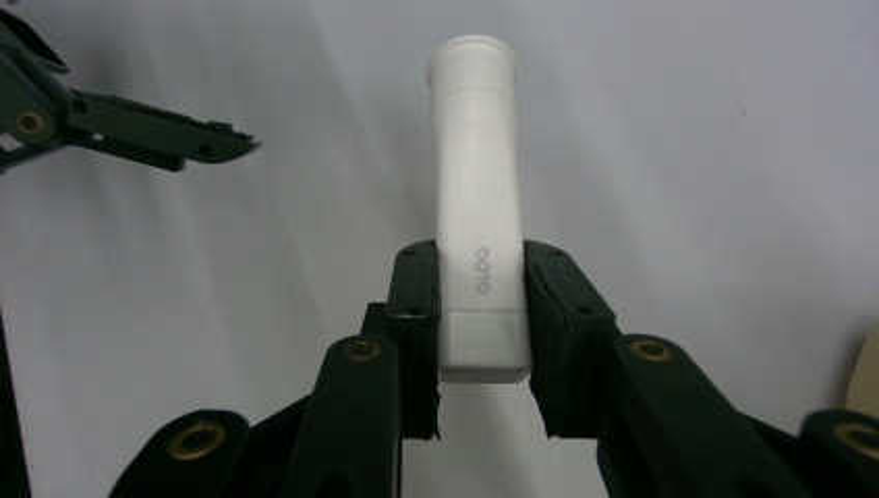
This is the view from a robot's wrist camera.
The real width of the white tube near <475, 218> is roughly 1.6cm.
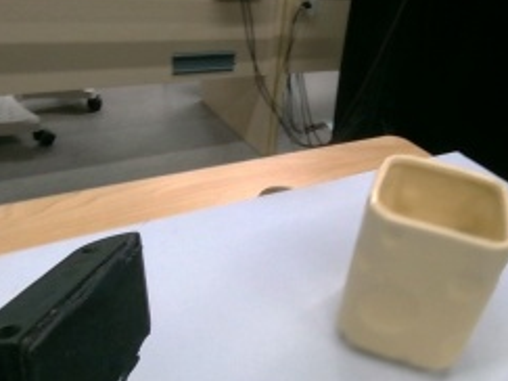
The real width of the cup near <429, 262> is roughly 7.8cm.
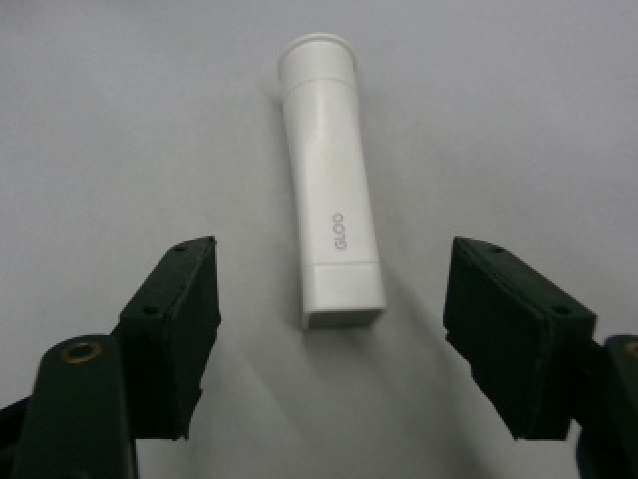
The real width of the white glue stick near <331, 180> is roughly 1.9cm.
